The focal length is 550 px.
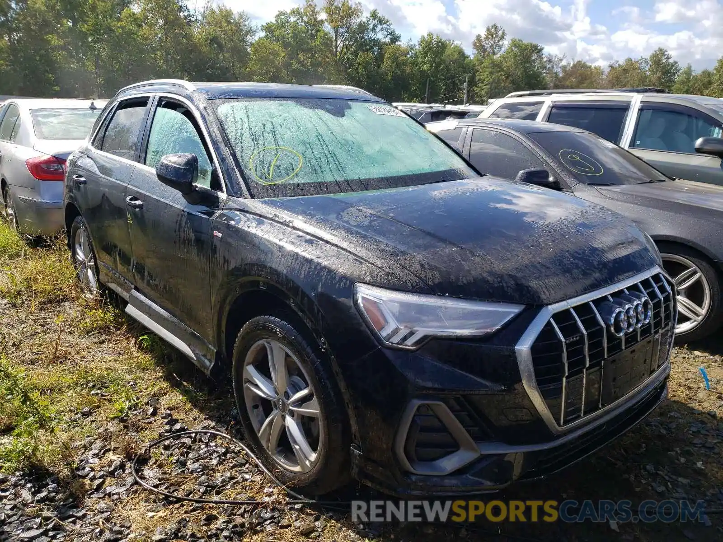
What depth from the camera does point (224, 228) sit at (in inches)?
102

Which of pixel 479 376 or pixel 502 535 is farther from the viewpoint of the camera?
pixel 502 535

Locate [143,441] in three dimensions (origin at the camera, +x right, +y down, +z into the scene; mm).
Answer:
(-1164, 910, 2928)

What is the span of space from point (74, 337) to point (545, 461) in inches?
145

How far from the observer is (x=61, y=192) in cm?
579

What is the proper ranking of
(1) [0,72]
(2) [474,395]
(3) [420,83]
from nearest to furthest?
(2) [474,395] < (1) [0,72] < (3) [420,83]

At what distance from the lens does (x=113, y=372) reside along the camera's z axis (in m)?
3.64

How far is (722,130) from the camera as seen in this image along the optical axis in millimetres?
5648

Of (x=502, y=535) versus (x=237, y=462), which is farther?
(x=237, y=462)

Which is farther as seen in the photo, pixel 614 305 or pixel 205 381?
pixel 205 381

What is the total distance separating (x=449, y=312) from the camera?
1903 mm

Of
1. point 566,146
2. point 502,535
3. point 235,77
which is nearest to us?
point 502,535

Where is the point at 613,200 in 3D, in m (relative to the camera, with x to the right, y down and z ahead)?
(2.00, -0.56, 4.33)

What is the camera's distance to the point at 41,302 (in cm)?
488

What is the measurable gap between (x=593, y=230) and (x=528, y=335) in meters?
0.85

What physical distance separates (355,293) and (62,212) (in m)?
5.03

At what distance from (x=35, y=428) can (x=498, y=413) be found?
2.42 m

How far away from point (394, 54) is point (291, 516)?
78359mm

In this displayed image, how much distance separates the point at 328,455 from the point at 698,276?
3.13m

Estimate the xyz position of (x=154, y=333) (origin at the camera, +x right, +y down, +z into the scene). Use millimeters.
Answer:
(-1441, 432, 3805)

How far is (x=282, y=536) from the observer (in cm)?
226

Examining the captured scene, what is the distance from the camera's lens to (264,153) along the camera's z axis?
284 centimetres

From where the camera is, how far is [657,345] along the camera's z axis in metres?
2.32
